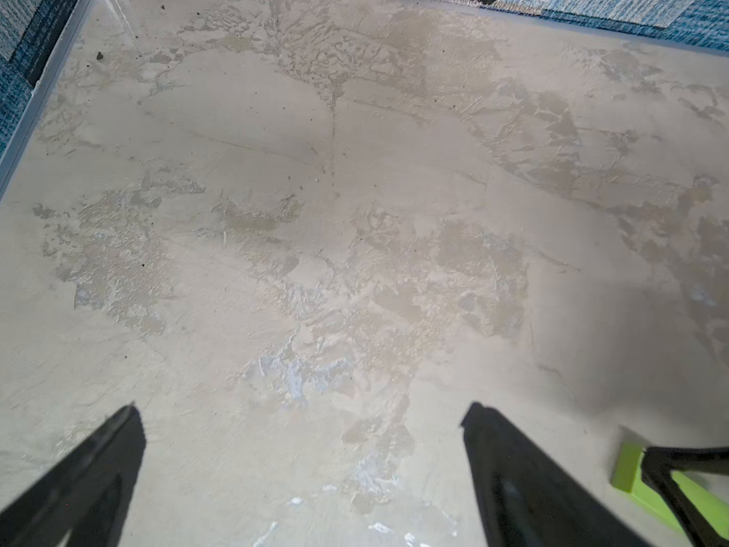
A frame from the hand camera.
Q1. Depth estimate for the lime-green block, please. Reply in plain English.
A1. 218 millimeters or so.

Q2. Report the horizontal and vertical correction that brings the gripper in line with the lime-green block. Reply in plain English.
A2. That's 253 millimeters to the right and 159 millimeters down.

